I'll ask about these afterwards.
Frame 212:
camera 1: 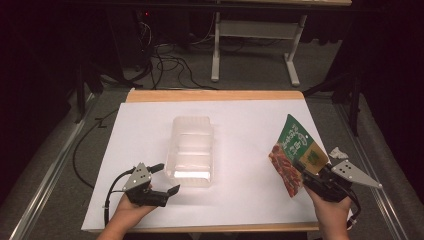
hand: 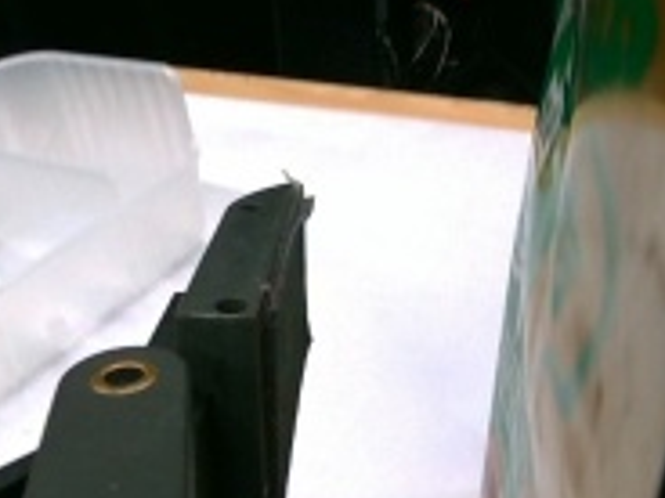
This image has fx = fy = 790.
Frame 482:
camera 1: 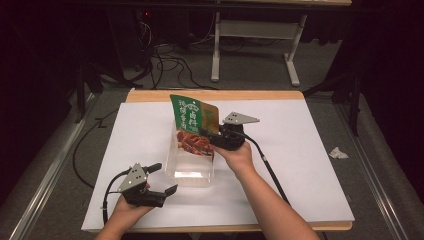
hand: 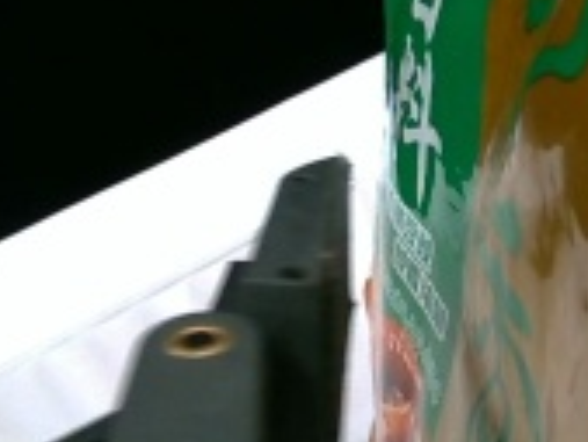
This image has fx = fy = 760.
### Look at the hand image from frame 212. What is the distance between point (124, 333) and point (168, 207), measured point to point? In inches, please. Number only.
2.5

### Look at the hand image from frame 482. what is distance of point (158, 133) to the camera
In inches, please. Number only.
47.2

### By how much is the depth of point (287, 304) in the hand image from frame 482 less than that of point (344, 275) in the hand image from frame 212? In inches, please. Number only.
12.2

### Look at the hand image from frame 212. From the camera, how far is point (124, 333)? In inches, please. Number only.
14.7

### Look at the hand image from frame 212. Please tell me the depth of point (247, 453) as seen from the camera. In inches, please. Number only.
3.1

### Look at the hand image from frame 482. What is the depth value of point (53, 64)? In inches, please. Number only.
42.5

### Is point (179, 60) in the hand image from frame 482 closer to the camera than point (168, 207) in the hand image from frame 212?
no

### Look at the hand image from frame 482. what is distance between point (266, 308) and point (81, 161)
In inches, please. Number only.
44.3

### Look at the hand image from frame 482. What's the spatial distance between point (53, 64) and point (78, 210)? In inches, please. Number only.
27.5

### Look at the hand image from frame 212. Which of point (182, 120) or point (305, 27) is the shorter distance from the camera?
point (182, 120)

